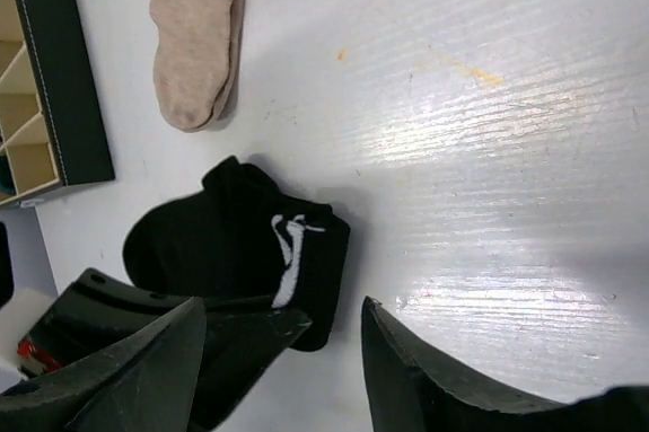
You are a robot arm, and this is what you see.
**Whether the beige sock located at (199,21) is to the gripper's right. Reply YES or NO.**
NO

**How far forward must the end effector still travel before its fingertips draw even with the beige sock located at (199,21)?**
0.196 m forward.

